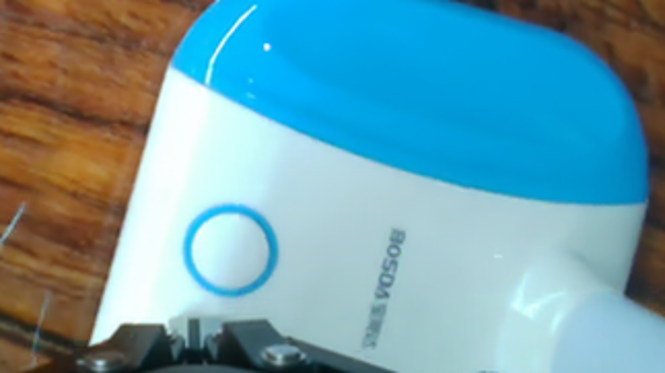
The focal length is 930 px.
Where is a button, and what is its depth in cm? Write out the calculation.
Pixel: (231, 248)
Endpoints: (186, 250), (276, 250)
Size in pixels = 276 - 186 = 90 px
Actual size: about 2.5 cm
Distance = focal length * actual size / size in pixels = 930 * 2.5 / 90 = 25.8 cm
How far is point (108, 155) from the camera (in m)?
0.283
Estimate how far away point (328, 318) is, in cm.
26.4
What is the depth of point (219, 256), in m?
0.260
